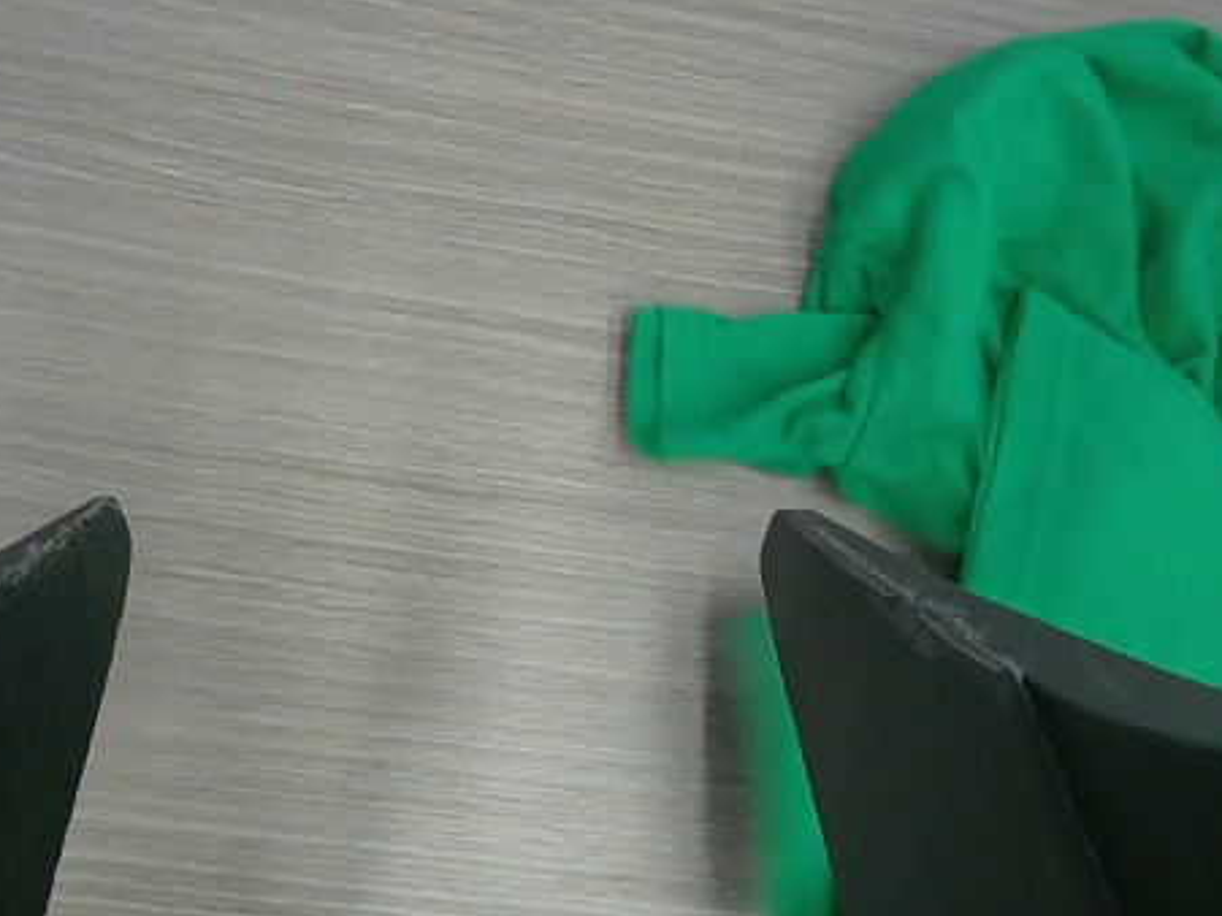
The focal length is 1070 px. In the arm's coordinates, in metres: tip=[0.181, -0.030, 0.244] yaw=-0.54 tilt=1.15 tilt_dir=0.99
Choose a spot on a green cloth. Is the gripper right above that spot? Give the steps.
Green cloth: pixel (1058, 353)
Going straight down, the gripper lands at: (391, 636)
Error right in the image ≈ 0.250 m
Error up in the image ≈ 0.106 m
Image right, in the arm's axes = (cos(yaw), sin(yaw)) = (cos(-0.54), sin(-0.54)) = (0.858, -0.514)
Image up, in the arm's axes = (-sin(yaw), cos(yaw)) = (0.514, 0.858)
Move = error right × image right + error up × image up = 0.250 × (0.858, -0.514) + 0.106 × (0.514, 0.858) = (0.269, -0.038) m
Goal = tip + move = (0.181, -0.030) + (0.269, -0.038) = (0.450, -0.068) m
Length of the move = √(0.269² + (-0.038)²) = 0.272 m
Lined up (within 0.02 m)? 0.272 ≥ 0.02, so no
